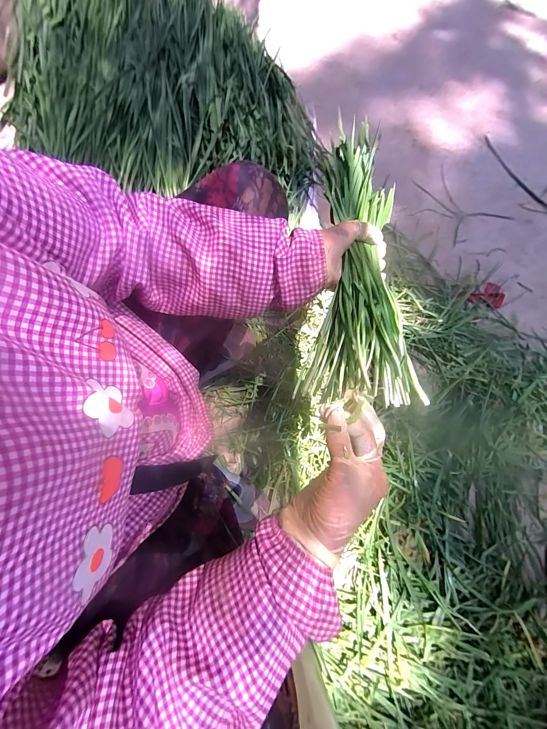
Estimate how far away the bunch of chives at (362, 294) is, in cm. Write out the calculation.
Opposite edges: (366, 120), (335, 398)
Actual size ≈ 36.1 cm
Size in pixels = √((366 − 335)² + (398 − 120)²) = 280 px
Focal length ≈ 280 px
Distance from the camera = focal length × actual size ÷ size in pixels = 280 × 36.1 ÷ 280 = 36.1 cm
